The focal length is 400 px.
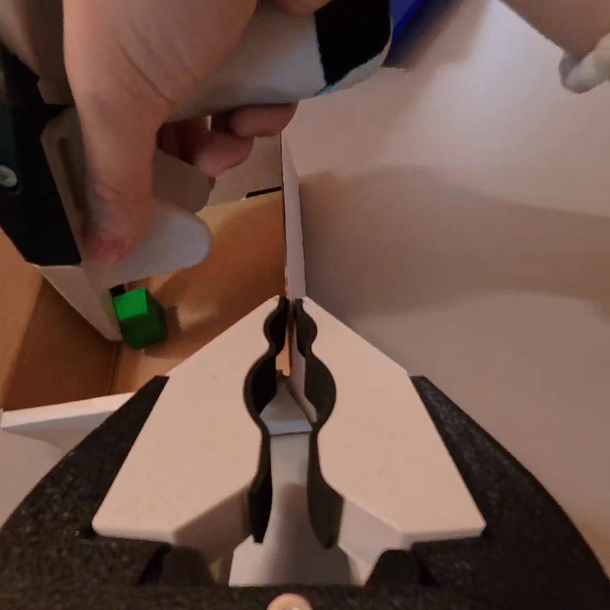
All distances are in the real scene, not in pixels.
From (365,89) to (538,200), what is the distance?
0.145 meters

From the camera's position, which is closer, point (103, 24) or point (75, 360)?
point (103, 24)

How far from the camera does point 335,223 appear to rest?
0.228 m

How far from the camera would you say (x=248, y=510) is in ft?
0.216

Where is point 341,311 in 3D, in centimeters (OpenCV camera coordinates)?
(1.7, 0.4, 19.6)

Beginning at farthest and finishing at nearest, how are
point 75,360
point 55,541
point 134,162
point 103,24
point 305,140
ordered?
point 305,140 → point 75,360 → point 134,162 → point 103,24 → point 55,541

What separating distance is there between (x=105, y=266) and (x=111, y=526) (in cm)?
11.0

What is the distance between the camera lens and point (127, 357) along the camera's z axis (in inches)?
7.96

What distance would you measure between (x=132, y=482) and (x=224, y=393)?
2.7cm

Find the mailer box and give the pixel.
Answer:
(293, 227)

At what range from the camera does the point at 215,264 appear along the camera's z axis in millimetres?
227

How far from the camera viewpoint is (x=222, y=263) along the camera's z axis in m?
0.226

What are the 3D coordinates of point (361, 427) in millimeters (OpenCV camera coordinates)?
(12, 25, 81)

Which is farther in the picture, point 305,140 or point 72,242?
point 305,140

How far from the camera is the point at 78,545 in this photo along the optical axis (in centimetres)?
5.8

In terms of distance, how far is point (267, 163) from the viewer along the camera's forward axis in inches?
9.81

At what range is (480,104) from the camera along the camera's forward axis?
25.6 cm
